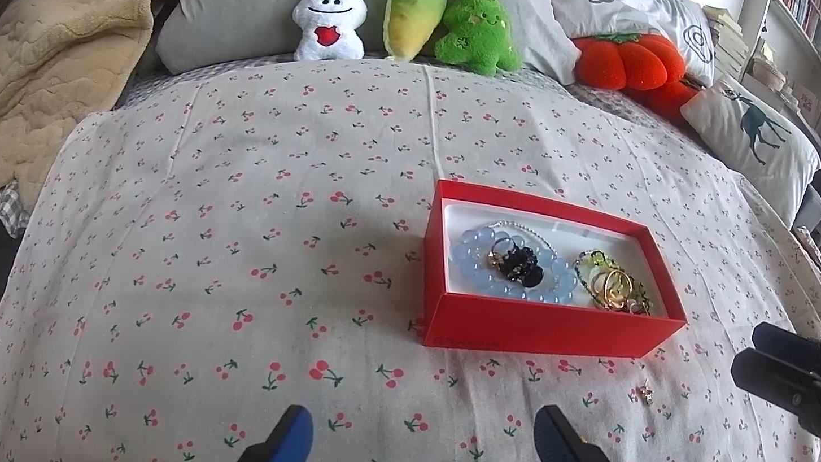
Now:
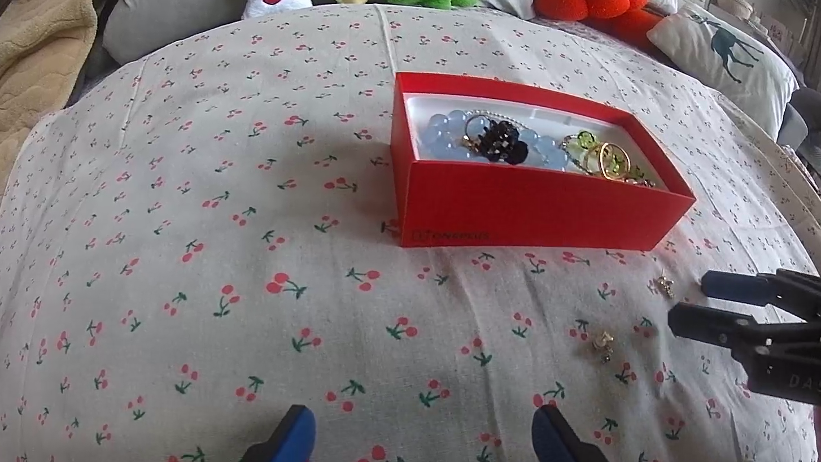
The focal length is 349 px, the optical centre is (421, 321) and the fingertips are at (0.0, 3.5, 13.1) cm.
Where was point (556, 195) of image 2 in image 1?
[559, 323]
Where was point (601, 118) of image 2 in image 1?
[617, 230]
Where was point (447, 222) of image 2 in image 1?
[464, 334]
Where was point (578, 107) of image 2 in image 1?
[598, 219]
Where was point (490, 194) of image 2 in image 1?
[504, 320]
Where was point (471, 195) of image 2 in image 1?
[487, 319]
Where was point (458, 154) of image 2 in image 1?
[482, 278]
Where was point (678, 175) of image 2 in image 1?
[677, 297]
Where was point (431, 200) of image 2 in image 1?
[454, 320]
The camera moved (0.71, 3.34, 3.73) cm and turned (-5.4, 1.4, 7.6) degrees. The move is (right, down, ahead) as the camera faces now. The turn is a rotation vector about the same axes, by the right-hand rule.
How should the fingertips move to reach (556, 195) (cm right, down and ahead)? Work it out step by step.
Match in image 1: (559, 323)
Lens distortion: too large to triangulate
Depth by eye ≈ 15.0 cm
Right of the camera ≈ 6.5 cm
Down from the camera ≈ -6.0 cm
From the fingertips = (right, down, depth) - fingertips = (6.5, -6.0, 15.0) - (0.0, 3.5, 13.1) = (6.5, -9.5, 1.9) cm
Is that point where the fingertips would close? no
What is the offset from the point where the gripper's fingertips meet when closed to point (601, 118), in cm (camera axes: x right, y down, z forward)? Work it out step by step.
Match in image 1: (617, 230)
Lens distortion: too large to triangulate
Depth by eye ≈ 19.6 cm
Right of the camera ≈ 13.1 cm
Down from the camera ≈ -14.7 cm
From the fingertips = (right, down, depth) - fingertips = (13.1, -14.7, 19.6) - (0.0, 3.5, 13.1) = (13.1, -18.2, 6.5) cm
Is that point where the fingertips would close? no
